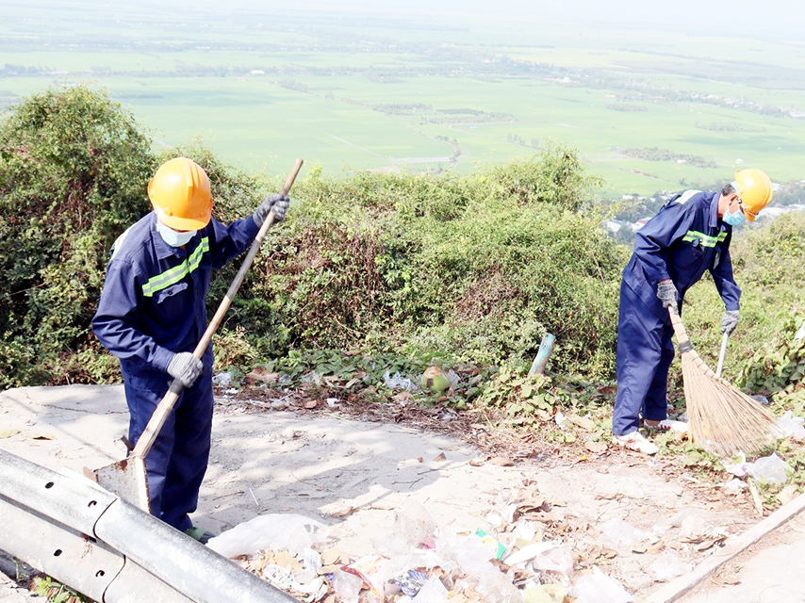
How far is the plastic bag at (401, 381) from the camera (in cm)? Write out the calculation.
Edge pixels: (382, 378), (417, 386)
Physical span ≈ 28.7 cm
Apparent span = √((417 − 382)² + (386 − 378)²) = 36 px
Focal length ≈ 730 px
Distance from the camera = focal length × physical span / apparent span = 730 × 28.7 / 36 = 582.0 cm
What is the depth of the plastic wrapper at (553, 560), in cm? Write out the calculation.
Edge pixels: (533, 563), (573, 563)
Physical span ≈ 18.7 cm
Apparent span = 573 − 533 = 40 px
Distance from the camera = focal length × physical span / apparent span = 730 × 18.7 / 40 = 341.3 cm
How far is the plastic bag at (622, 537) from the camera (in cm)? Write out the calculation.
Edge pixels: (602, 525), (634, 544)
Physical span ≈ 19.0 cm
Apparent span = √((634 − 602)² + (544 − 525)²) = 37 px
Distance from the camera = focal length × physical span / apparent span = 730 × 19.0 / 37 = 374.9 cm
